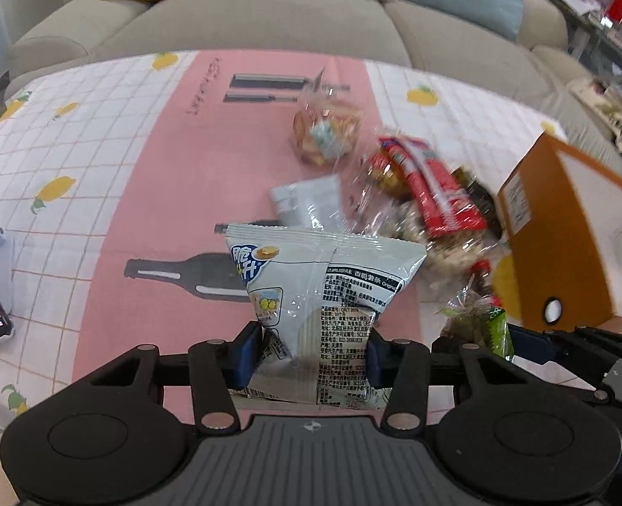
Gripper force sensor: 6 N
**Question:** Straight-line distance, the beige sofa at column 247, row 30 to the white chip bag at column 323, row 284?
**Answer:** 62.1 centimetres.

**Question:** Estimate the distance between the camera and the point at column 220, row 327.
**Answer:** 24.0 centimetres.

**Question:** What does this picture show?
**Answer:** A black gripper holds a white snack bag above a table with a patterned cloth, several other wrapped packets and an orange box, with a sofa behind.

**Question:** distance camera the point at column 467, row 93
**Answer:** 49.8 centimetres.

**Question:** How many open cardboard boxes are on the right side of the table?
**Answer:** There is one open cardboard box.

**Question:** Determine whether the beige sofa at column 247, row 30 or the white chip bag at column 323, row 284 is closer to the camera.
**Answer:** The white chip bag.

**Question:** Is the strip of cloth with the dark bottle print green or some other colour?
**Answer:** Pink

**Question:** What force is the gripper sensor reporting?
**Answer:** It reads 6 N.

